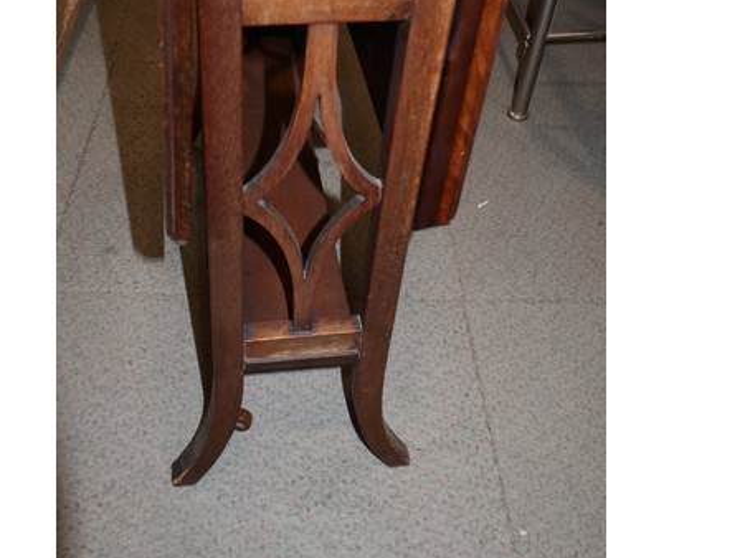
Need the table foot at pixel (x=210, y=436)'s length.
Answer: 0.4ft.
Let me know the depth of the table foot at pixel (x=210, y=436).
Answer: 4.0ft.
